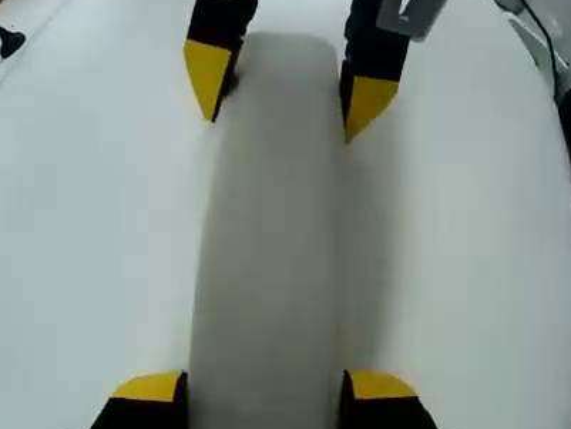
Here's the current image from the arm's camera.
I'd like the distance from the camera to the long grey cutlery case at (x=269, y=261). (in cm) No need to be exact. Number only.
10
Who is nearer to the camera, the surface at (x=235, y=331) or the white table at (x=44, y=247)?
surface at (x=235, y=331)
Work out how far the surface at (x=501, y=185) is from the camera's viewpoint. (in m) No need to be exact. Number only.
0.16
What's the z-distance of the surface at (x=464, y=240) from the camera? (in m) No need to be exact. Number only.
0.14
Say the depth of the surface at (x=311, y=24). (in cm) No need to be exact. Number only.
20
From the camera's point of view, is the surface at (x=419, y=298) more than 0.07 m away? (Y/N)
Y.
